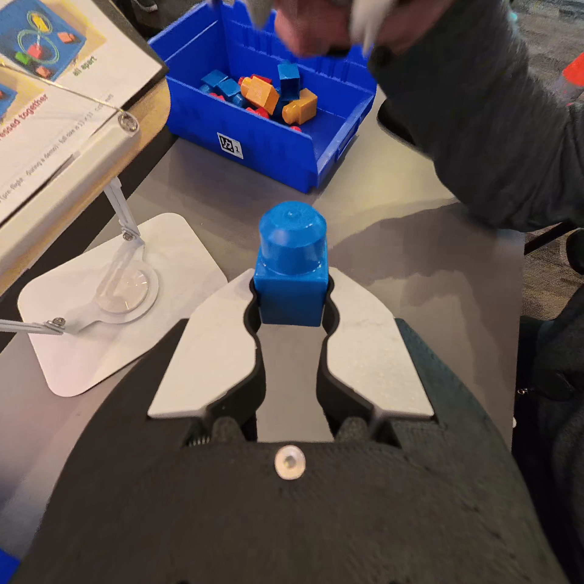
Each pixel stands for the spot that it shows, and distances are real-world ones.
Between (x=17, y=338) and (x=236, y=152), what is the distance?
1.219 feet

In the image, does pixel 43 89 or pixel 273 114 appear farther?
pixel 273 114

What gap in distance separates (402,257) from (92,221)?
446 millimetres

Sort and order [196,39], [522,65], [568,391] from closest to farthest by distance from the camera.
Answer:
1. [522,65]
2. [568,391]
3. [196,39]

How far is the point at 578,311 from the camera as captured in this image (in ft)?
0.922

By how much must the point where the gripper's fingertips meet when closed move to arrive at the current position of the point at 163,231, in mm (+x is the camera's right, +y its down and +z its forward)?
(-181, -75, 203)

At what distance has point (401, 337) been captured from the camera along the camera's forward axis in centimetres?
8.4

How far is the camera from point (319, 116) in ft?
1.436

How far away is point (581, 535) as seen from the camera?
0.757ft

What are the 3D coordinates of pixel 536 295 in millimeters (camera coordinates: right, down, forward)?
(1103, 14, 1104)

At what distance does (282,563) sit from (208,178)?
432 millimetres

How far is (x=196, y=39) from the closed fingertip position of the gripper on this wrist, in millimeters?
482

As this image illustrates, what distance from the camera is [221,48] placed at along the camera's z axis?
42.9cm

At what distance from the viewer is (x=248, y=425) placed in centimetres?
26.6

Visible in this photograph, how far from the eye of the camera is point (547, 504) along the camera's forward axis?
0.853ft

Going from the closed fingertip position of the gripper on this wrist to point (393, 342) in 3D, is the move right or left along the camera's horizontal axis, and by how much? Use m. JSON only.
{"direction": "right", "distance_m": 0.034}

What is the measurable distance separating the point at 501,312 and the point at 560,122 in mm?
211

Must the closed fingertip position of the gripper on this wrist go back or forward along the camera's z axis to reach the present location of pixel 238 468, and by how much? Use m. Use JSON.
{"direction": "back", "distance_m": 0.095}

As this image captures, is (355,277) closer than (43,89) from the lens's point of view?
No

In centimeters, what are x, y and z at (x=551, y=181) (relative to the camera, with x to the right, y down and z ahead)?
(28.4, -12.1, 26.8)

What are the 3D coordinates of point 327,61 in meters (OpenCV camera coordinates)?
(0.055, -0.363, 0.386)

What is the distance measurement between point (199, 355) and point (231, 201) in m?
0.340

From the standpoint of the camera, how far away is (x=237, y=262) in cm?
33.6

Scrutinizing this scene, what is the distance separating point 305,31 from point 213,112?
0.687 feet

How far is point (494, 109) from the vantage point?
23.3cm

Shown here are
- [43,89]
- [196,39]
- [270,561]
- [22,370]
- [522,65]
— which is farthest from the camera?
[196,39]

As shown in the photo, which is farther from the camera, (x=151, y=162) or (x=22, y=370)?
(x=151, y=162)
